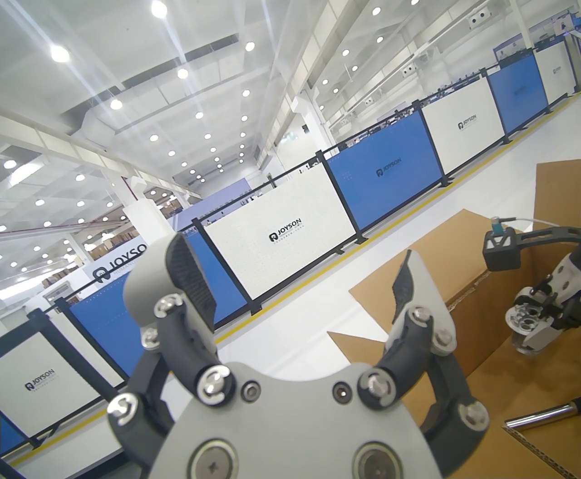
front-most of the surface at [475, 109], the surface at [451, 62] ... The surface at [475, 109]
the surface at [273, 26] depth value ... 24.6 feet
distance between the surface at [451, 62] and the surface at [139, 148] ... 47.2 feet
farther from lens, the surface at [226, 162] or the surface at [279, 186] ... The surface at [226, 162]
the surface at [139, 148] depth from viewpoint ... 32.2 feet
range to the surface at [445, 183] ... 9.3 feet
